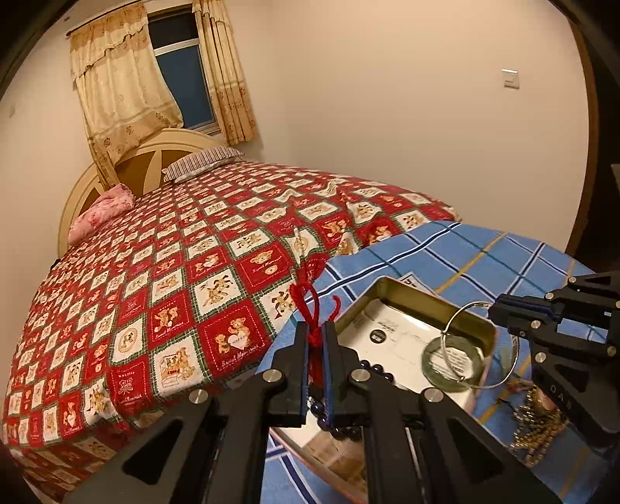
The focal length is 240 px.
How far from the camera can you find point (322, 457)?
14.9 cm

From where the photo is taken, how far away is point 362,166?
1.68m

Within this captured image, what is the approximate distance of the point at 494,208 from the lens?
99.2 centimetres

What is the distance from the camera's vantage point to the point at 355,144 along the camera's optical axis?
1.60m

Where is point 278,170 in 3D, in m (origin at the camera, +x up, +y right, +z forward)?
(0.450, -0.158, 1.042)

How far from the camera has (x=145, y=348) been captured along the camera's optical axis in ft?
0.94

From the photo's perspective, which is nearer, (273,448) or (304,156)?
(273,448)

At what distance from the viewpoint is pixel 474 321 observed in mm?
195

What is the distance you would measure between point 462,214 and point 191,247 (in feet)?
4.57

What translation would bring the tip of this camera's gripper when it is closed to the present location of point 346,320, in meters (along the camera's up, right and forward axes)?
(-0.019, 0.035, 0.107)

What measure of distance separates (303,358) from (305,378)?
0.01 meters

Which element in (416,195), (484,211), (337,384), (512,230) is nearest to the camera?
(337,384)

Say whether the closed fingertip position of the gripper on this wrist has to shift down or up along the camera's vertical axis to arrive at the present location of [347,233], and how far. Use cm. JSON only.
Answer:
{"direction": "up", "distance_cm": 9.4}

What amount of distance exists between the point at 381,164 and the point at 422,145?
1.229 ft

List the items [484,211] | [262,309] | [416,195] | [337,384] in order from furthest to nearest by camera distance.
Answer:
[484,211]
[416,195]
[262,309]
[337,384]

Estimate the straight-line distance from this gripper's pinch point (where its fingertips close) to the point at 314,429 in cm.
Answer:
11.3

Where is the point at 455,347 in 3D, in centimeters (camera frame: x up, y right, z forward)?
(-8.6, 15.3, 21.1)

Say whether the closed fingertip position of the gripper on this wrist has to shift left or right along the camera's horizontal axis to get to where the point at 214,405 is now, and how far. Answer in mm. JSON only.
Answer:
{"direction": "left", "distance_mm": 33}

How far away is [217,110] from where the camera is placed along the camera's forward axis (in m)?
1.60

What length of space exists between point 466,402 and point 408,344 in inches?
3.67

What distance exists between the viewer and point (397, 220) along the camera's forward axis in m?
0.46

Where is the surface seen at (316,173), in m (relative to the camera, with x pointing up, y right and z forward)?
(0.366, 0.018, 0.887)

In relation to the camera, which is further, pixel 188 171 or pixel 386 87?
pixel 188 171

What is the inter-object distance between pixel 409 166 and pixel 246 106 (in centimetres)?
147.6

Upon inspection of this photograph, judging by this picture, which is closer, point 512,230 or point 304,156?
point 512,230

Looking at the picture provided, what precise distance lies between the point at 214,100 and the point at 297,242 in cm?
194.7

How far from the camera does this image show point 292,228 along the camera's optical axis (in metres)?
0.46
